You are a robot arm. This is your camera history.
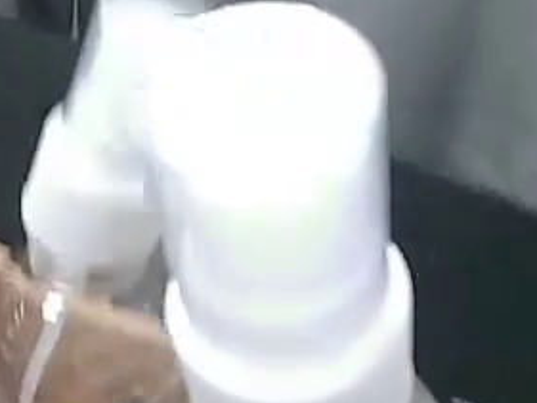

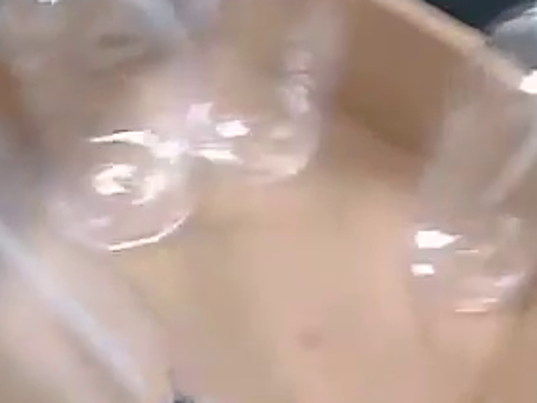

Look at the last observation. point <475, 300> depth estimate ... 24.0 centimetres.
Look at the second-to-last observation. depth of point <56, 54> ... 35.7 centimetres.
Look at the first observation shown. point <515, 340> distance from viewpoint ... 26.8 centimetres.
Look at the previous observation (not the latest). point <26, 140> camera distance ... 32.0 centimetres.
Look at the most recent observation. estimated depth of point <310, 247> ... 24.5 centimetres.
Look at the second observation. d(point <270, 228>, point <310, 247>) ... 1.3 centimetres.
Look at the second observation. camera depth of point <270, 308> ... 23.7 centimetres.
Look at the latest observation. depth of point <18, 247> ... 20.0 centimetres.
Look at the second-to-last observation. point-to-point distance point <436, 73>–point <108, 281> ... 45.4 centimetres.
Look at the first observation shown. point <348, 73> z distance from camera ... 7.7 centimetres.
